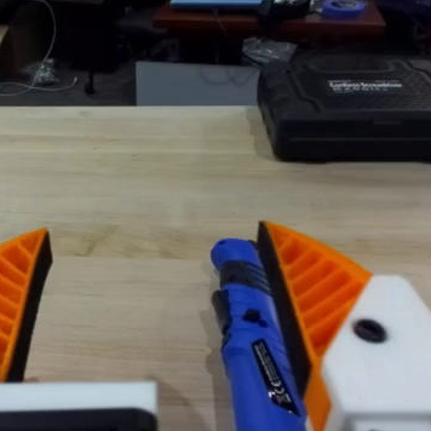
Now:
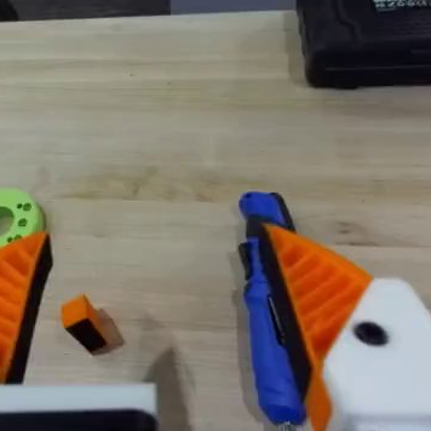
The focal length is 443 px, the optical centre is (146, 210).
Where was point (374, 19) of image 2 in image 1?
[334, 97]
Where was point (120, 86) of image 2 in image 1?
[82, 157]
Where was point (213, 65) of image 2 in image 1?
[179, 143]
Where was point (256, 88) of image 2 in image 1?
[223, 161]
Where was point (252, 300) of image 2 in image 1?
[233, 351]
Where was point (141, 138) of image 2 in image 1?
[100, 200]
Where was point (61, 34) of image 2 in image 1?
[26, 116]
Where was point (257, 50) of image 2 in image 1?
[222, 132]
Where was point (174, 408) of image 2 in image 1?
out of view
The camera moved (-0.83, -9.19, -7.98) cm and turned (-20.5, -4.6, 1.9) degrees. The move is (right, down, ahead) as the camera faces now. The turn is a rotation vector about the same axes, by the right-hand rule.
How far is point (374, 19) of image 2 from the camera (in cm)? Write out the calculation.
In image 1: (334, 97)
Lens distortion: small
Without the rotation = (334, 97) rotated by (20.5, 4.6, -1.9) degrees = (411, -117)
Disparity in y = -117 - 19 = -136 px
Pixels from centre = -117 - 210 = -327 px
Depth = (focal length * move down - pixels from centre * move ahead) / disparity = (443 * (-9.19) - (-327) * (-7.98)) / (-136) = (-4071.17 - 2609.46) / (-136) = -6680.63 / (-136) = 49.1 cm
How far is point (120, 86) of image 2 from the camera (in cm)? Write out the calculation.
In image 1: (82, 157)
Lens distortion: small
Without the rotation = (82, 157) rotated by (20.5, 4.6, -1.9) degrees = (108, -16)
Disparity in y = -16 - 86 = -102 px
Pixels from centre = -16 - 210 = -226 px
Depth = (focal length * move down - pixels from centre * move ahead) / disparity = (443 * (-9.19) - (-226) * (-7.98)) / (-102) = (-4071.17 - 1803.48) / (-102) = -5874.65 / (-102) = 57.6 cm
